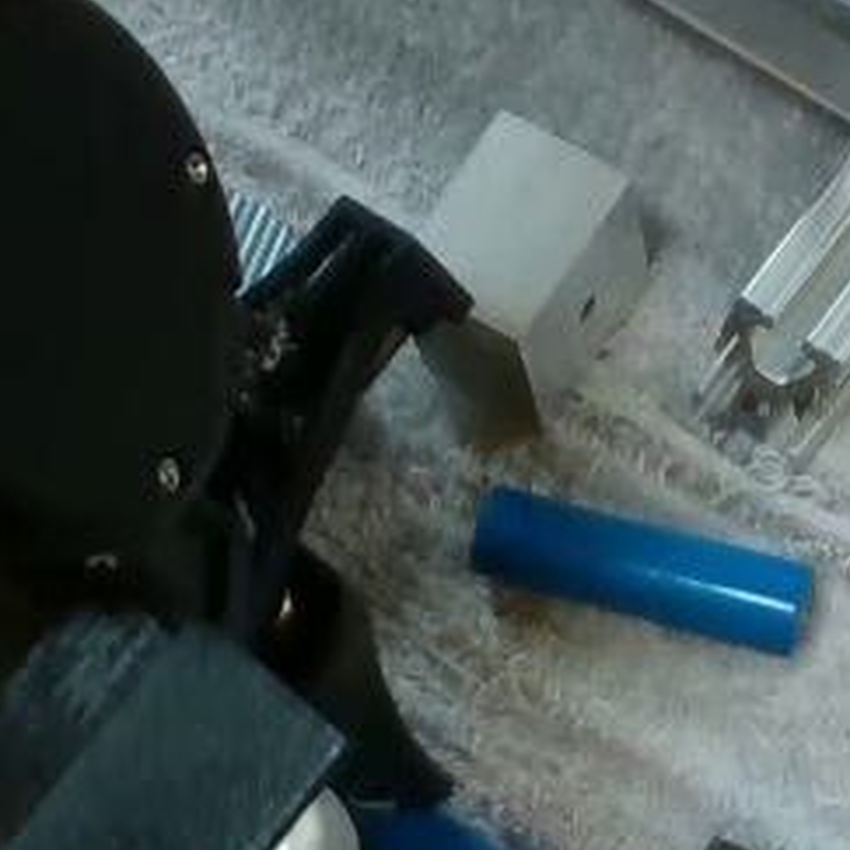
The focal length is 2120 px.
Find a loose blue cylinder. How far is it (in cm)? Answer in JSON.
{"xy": [638, 571], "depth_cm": 39.9}
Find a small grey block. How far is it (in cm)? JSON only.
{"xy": [540, 264], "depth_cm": 38.9}
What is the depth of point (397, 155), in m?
0.44
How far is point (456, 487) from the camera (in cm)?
42.3
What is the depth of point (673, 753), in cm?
40.5
